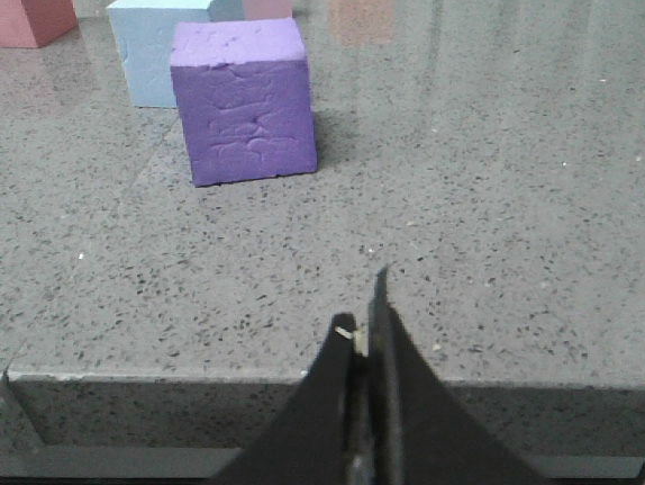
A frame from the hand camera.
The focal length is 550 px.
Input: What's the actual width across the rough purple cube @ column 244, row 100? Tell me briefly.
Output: About 5.8cm, judging by the image.
